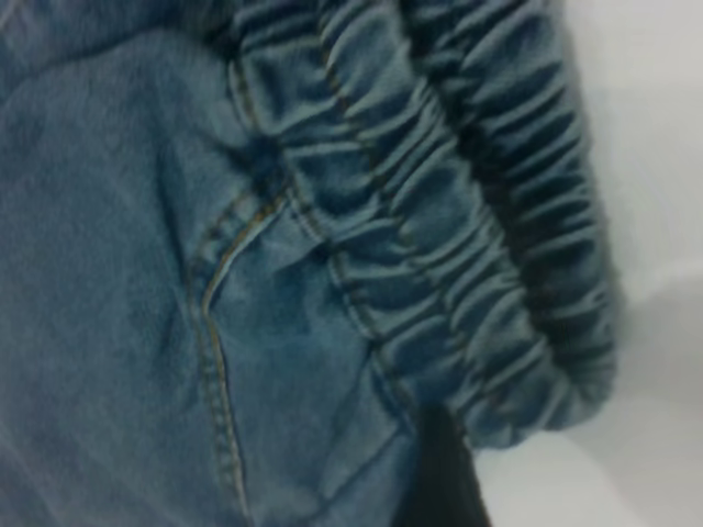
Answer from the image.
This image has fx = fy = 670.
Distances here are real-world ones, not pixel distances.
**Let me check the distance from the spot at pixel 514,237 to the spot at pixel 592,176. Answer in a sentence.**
The distance is about 2.1 centimetres.

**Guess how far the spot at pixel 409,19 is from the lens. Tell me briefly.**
Depth: 14.2 centimetres.

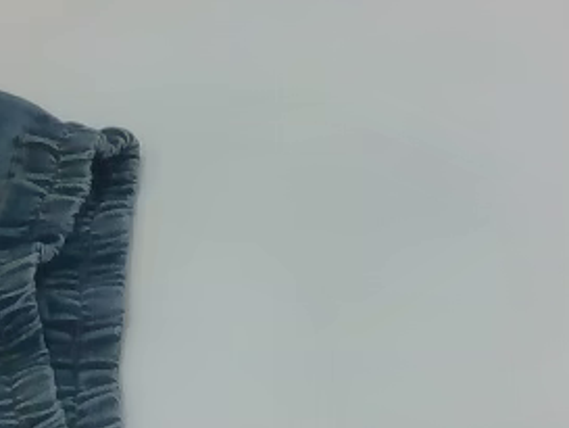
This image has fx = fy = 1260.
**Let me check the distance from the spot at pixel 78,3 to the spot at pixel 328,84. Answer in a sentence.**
The distance is about 13.8 centimetres.

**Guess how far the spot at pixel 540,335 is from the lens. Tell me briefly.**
Depth: 49.7 centimetres.

